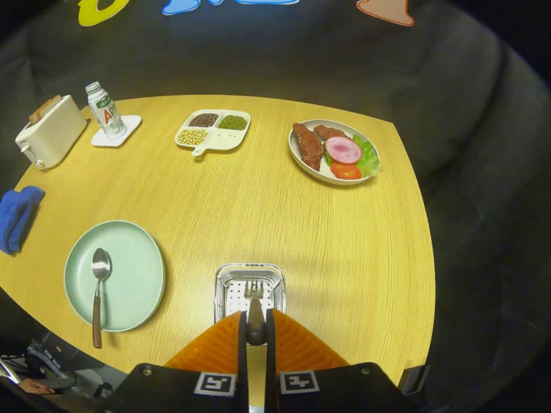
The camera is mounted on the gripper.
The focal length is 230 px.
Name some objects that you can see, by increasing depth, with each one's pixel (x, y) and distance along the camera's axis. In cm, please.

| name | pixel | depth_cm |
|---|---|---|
| light green plate | [133, 289] | 30.6 |
| spoon | [101, 262] | 31.4 |
| white bottle | [104, 109] | 39.9 |
| white divided dish | [324, 174] | 41.4 |
| plate of food | [329, 151] | 41.7 |
| white divided dish | [219, 139] | 45.6 |
| plate of food | [204, 129] | 47.3 |
| white coaster | [99, 138] | 48.4 |

